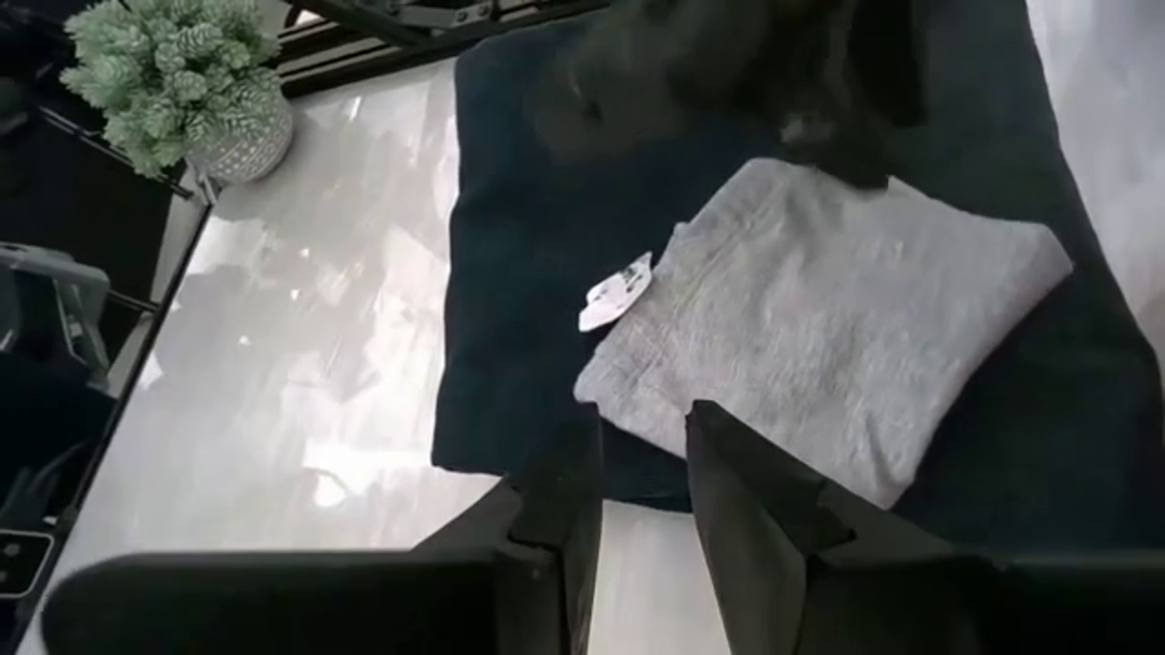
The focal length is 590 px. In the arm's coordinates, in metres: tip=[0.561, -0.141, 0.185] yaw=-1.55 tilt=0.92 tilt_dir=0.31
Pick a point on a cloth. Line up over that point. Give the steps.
Cloth: at (1042, 472)
Spot straight below the gripper: (749, 553)
Offset right in the picture ≈ 0.106 m
Offset up in the picture ≈ 0.021 m
Picture right, in the arm's axes = (cos(yaw), sin(yaw)) = (cos(-1.55), sin(-1.55)) = (0.021, -1.000)
Picture up, in the arm's axes = (-sin(yaw), cos(yaw)) = (1.000, 0.021)
Move = offset right × picture right + offset up × picture up = 0.106 × (0.021, -1.000) + 0.021 × (1.000, 0.021) = (0.023, -0.106) m
Goal = tip + move = (0.561, -0.141) + (0.023, -0.106) = (0.584, -0.247) m
Length of the move = √(0.023² + (-0.106)²) = 0.108 m
Already lined up (within 0.02 m)? 0.108 ≥ 0.02, so no
